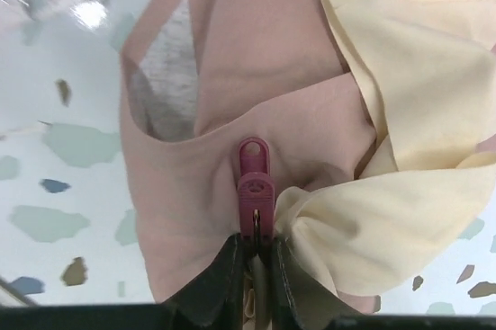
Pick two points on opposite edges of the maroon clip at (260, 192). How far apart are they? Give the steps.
Real size ≈ 1.3 cm
Endpoints: (238, 192), (274, 192)
Size in pixels = 274 − 238 = 36 px
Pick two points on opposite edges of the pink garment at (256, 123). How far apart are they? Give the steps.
Real size ≈ 9.7 cm
Endpoints: (123, 148), (362, 105)
Size in pixels = √((362 − 123)² + (148 − 105)²) = 243 px
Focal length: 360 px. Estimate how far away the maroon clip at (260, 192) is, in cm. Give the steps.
Distance = focal length × real size / size in pixels = 360 × 1.3 / 36 = 13.0 cm
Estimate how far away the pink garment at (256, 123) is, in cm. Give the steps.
Distance = focal length × real size / size in pixels = 360 × 9.7 / 243 = 14.4 cm
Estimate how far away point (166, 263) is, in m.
0.162
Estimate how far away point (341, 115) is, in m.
0.135
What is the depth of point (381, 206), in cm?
13.2
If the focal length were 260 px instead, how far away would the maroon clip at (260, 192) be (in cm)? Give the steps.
Distance = focal length × real size / size in pixels = 260 × 1.3 / 36 = 9.4 cm
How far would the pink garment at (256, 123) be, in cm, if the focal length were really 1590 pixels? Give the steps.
Distance = focal length × real size / size in pixels = 1590 × 9.7 / 243 = 63.5 cm
